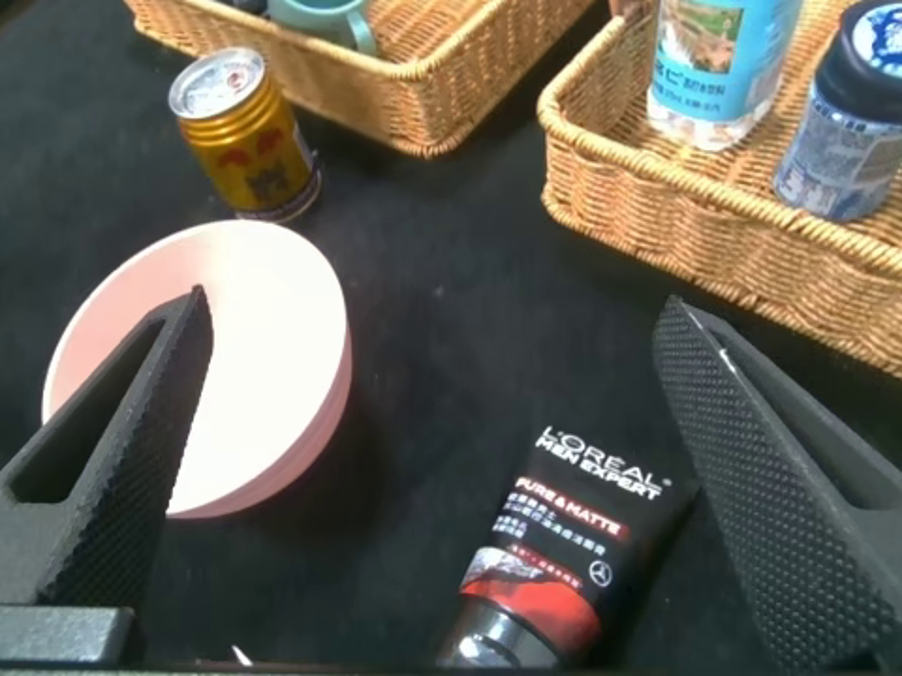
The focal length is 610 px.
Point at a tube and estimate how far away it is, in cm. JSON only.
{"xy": [592, 509], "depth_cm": 25.0}
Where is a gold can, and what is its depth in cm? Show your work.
Position in the image: (230, 106)
Edges: (201, 59), (289, 216)
Size in the image = √((289 − 201)² + (216 − 59)²) = 180 px
True size ≈ 10.5 cm
Distance = focal length × true size ÷ size in the image = 610 × 10.5 ÷ 180 = 35.6 cm
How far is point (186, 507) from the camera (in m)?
0.24
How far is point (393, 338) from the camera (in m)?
0.34
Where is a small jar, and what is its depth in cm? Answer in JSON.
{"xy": [893, 68], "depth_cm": 23.6}
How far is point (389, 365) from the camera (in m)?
0.33
